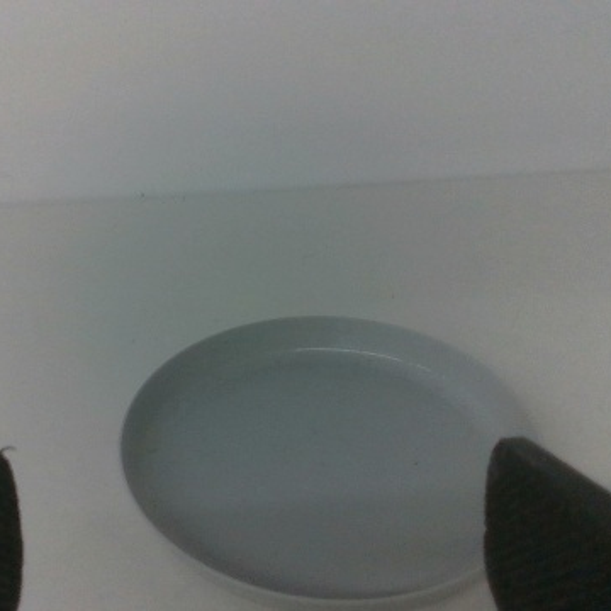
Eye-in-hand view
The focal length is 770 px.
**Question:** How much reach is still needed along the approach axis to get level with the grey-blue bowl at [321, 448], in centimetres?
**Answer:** 21.3 centimetres.

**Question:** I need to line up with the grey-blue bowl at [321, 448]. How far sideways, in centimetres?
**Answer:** Right by 4.1 centimetres.

